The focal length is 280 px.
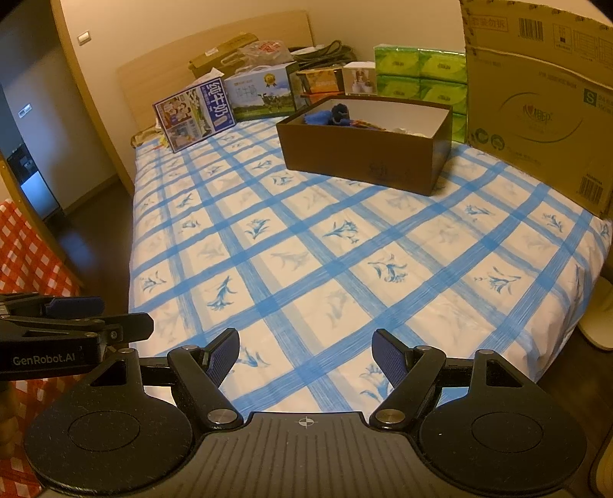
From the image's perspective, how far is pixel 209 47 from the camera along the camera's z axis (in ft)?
4.374

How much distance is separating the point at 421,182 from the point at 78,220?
3157 millimetres

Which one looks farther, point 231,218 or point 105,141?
point 105,141

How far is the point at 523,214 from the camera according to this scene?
0.409 meters

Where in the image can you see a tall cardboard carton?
(536,107)

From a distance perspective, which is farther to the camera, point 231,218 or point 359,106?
point 359,106

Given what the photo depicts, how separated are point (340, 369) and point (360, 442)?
0.272 metres

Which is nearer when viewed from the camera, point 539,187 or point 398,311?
point 398,311

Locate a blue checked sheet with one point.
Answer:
(345, 261)

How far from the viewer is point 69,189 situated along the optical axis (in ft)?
7.090

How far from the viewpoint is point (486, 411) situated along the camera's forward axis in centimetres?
5.2

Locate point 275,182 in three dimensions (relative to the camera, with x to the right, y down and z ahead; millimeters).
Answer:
(-67, -184, 626)

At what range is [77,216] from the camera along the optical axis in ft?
7.699

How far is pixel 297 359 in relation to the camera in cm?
32.5

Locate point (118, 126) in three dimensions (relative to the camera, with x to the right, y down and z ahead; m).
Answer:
(-1.205, -0.884, 1.397)

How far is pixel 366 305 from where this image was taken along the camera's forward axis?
1.181ft

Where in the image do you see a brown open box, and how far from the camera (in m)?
(360, 159), 0.522 m

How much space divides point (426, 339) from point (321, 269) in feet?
0.595

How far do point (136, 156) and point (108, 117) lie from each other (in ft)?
2.190

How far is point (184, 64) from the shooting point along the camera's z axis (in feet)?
4.354
